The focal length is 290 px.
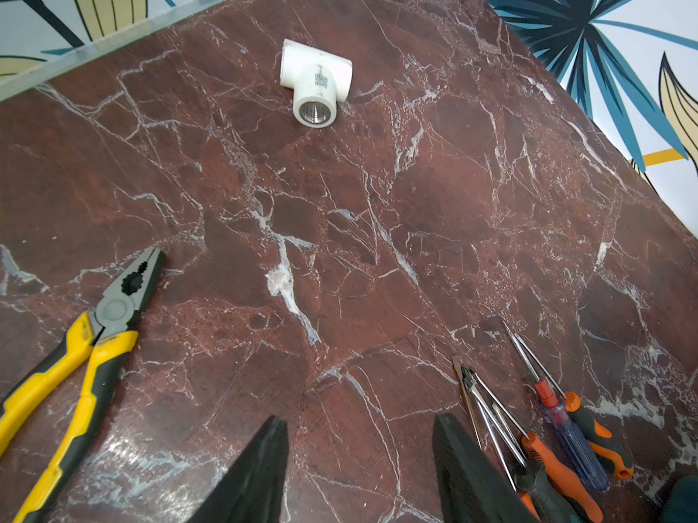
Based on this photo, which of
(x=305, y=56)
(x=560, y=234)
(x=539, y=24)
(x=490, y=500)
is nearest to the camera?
(x=490, y=500)

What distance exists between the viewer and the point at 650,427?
0.301 m

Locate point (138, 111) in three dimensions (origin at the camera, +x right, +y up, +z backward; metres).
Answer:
(-0.169, 0.113, -0.241)

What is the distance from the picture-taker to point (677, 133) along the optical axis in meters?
0.373

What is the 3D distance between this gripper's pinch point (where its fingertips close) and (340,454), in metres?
0.151

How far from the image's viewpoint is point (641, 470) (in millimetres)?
286

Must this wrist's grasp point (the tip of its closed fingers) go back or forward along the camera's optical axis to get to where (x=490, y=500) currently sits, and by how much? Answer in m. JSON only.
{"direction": "back", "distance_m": 0.036}

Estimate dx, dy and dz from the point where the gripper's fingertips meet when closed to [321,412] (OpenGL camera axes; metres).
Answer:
(-0.024, -0.057, -0.128)

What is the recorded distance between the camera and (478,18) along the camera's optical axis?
1.264 ft

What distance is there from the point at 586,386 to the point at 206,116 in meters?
0.438

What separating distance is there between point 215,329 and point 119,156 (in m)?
0.145

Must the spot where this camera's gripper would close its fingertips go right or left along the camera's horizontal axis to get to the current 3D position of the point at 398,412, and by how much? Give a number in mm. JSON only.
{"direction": "right", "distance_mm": 37}

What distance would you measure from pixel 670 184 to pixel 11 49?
766 mm

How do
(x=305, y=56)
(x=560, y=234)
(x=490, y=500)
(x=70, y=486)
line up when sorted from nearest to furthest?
(x=490, y=500) → (x=70, y=486) → (x=305, y=56) → (x=560, y=234)

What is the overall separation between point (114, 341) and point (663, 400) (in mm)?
524

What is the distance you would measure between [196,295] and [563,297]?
1.179 ft

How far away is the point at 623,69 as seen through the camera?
370 mm

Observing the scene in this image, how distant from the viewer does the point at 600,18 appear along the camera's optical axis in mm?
356

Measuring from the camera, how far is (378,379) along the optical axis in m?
0.240

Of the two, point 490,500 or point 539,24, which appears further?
point 539,24

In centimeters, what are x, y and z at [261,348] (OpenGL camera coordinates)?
(-6.5, -6.1, -22.3)

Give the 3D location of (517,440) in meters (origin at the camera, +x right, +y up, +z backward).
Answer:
(0.153, -0.152, -0.259)

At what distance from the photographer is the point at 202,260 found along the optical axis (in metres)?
0.227

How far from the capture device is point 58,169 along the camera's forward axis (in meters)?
0.217

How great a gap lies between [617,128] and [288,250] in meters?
0.502

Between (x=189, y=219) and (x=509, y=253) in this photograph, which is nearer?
(x=189, y=219)

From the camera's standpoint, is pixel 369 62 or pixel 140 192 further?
pixel 369 62
